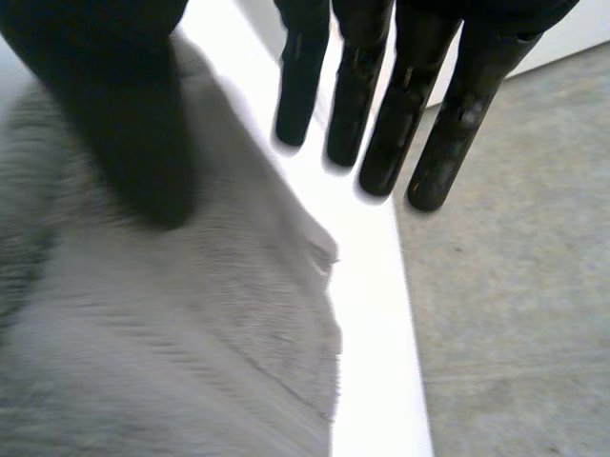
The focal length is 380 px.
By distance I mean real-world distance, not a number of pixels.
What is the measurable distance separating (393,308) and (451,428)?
0.197 metres

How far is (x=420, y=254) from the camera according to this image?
69.5cm

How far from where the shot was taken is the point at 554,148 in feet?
2.206

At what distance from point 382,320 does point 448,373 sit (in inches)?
7.76

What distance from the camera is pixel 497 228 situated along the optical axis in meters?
0.651

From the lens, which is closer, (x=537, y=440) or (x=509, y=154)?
(x=537, y=440)

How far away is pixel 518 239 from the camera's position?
2.051 ft

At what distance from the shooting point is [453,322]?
61.2cm

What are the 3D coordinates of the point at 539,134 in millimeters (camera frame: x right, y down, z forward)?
(447, -170, 698)

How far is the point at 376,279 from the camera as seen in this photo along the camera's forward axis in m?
0.493

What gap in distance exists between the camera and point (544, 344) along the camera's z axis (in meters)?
0.538

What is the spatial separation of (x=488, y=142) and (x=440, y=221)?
194 millimetres

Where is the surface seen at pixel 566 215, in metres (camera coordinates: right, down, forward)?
(0.432, -0.016, 0.606)

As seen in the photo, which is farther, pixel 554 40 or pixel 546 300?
pixel 554 40

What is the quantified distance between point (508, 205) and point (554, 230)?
0.085 m

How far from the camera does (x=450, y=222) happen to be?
69.8 cm

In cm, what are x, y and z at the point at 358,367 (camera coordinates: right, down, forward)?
(5.5, 13.8, 36.1)

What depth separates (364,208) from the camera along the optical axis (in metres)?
0.533

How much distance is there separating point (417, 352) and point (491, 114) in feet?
1.662

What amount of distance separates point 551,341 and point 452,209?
273 mm
